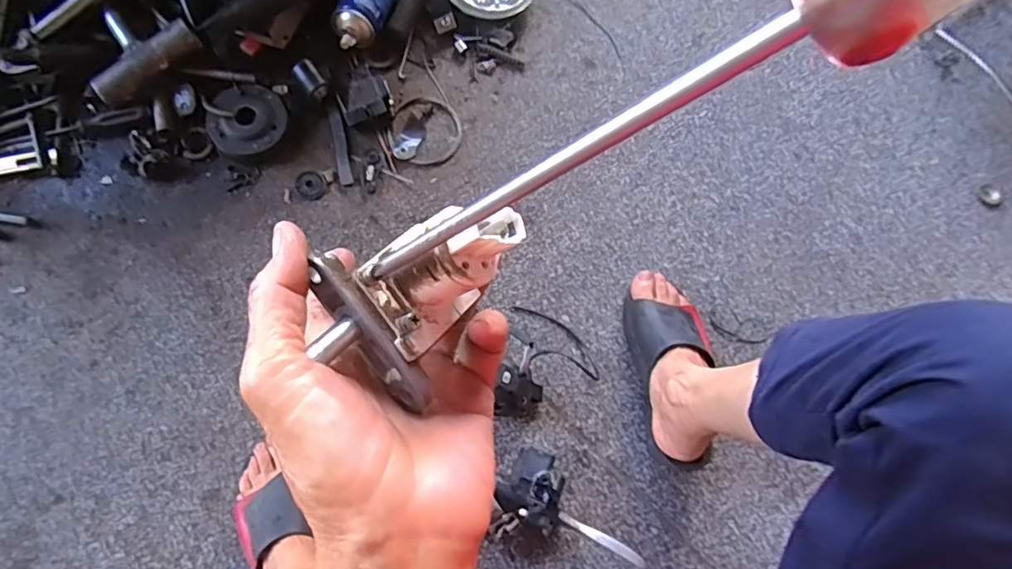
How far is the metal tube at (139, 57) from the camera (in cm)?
73.6
